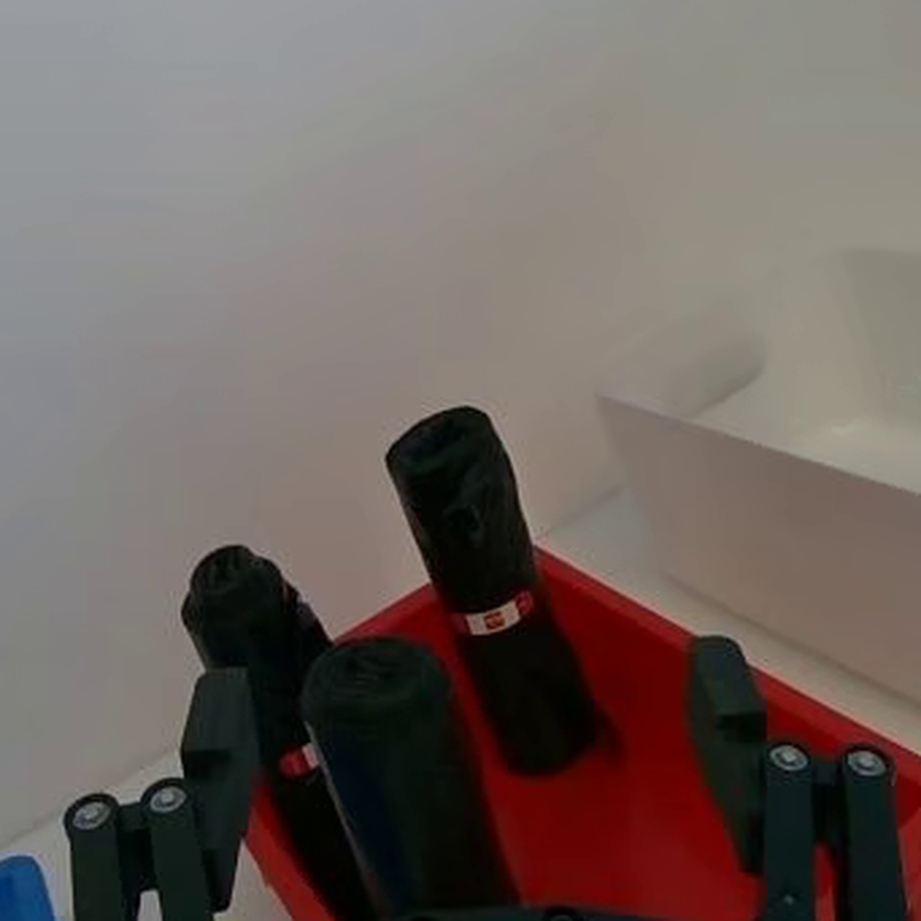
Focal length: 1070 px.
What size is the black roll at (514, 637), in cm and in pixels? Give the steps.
Actual span ≈ 15.8 cm
Edge pixels: (429, 417), (565, 766)
Apparent span = √((565 - 429)² + (766 - 417)²) = 375 px
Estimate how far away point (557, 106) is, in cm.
58.9
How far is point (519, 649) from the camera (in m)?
0.420
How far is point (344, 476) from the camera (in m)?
0.564
